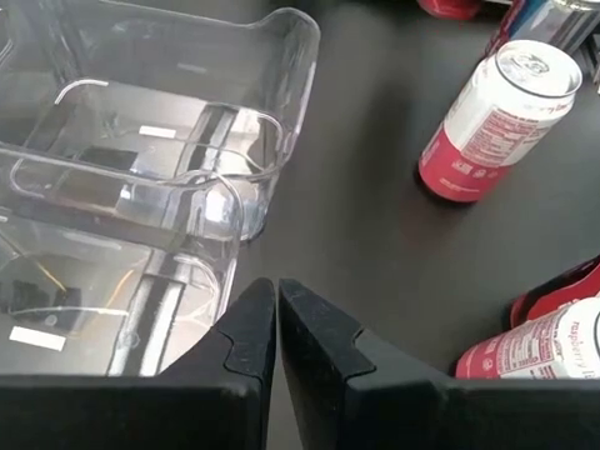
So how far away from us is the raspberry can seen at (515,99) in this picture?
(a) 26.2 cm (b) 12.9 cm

a

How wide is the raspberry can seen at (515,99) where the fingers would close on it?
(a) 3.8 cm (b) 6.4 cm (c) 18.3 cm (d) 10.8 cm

b

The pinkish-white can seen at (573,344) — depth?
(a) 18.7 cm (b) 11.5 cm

a

